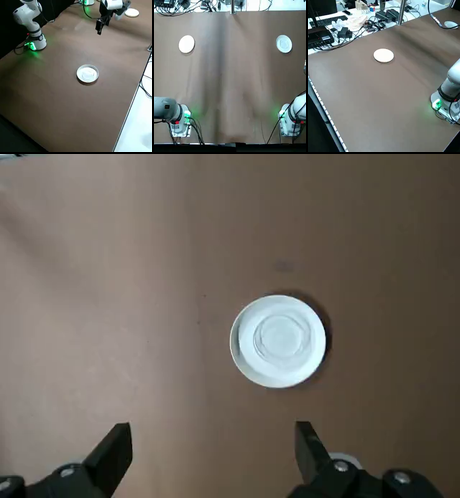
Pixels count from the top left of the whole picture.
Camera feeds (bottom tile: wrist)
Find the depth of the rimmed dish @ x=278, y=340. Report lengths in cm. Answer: 55.6 centimetres
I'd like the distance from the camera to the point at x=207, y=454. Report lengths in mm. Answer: 621 millimetres
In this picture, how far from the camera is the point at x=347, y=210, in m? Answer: 0.503 metres
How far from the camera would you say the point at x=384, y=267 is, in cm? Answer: 51.3 centimetres
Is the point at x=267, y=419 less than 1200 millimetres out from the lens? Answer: yes
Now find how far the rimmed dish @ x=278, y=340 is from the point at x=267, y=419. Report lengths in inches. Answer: 6.9 inches
